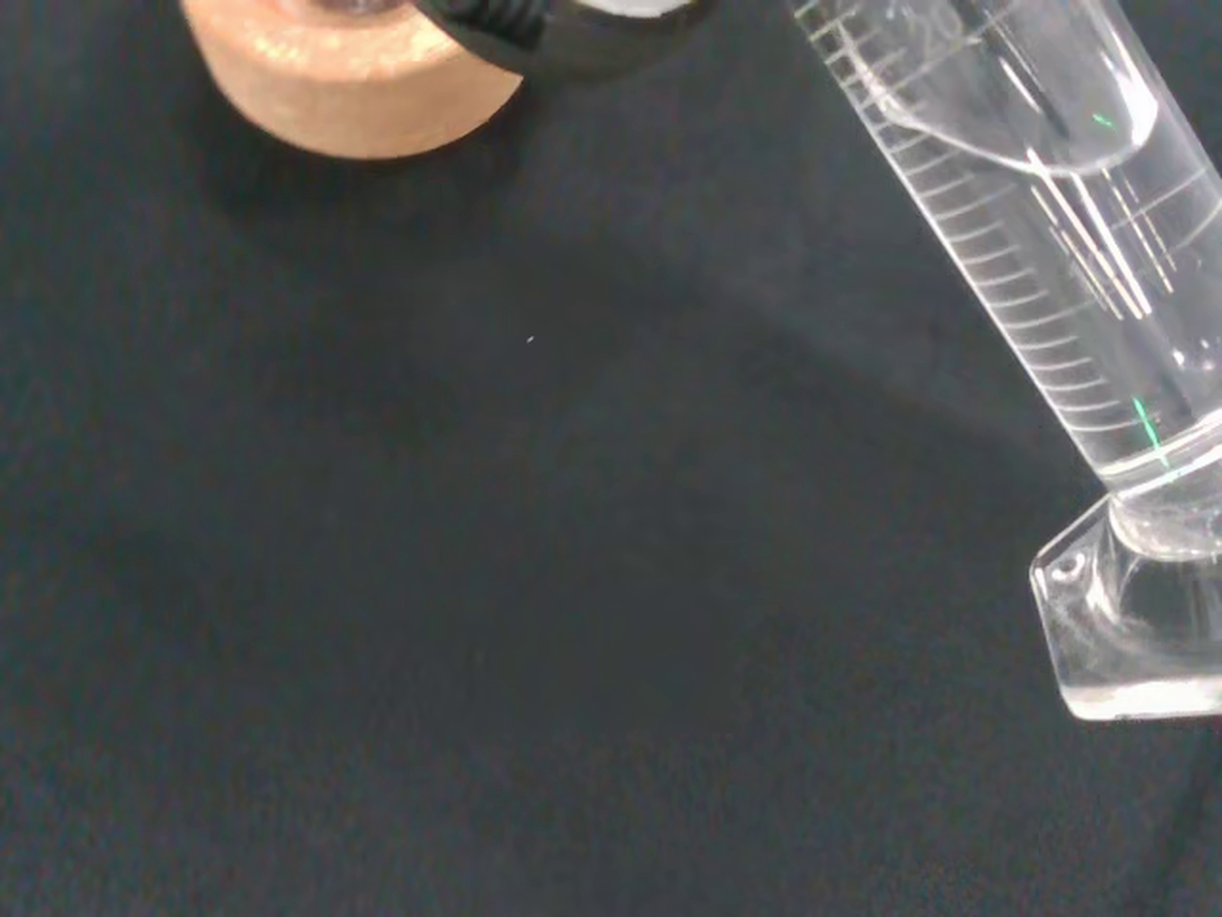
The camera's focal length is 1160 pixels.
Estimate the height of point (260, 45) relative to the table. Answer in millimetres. Roughly 28 millimetres
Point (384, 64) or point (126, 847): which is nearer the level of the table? Point (126, 847)
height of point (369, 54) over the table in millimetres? Roughly 28 millimetres
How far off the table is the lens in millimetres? Roughly 234 millimetres
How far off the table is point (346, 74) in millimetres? Roughly 27 millimetres
